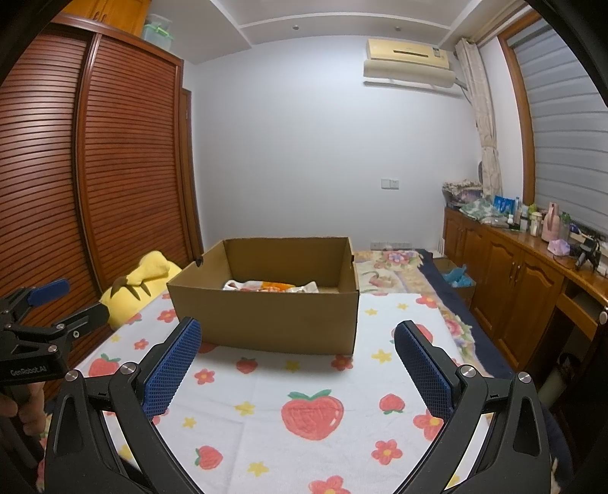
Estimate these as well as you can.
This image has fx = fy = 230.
What's the depth of the point at (246,210) in this frame? Tell me briefly.
Approximately 7.5 feet.
What's the depth of the point at (142,334) in this frame? Tell me briefly.
Approximately 1.3 feet.
What's the depth of the point at (249,230) in this frame? Tell me briefly.
Approximately 7.7 feet.
What's the depth of the point at (383,108) in this frame? Tell me briefly.
Approximately 5.7 feet.
What's the depth of the point at (314,179) in this frame? Tell me briefly.
Approximately 6.9 feet.
What's the depth of the point at (418,247) in this frame? Tell me briefly.
Approximately 7.0 feet.
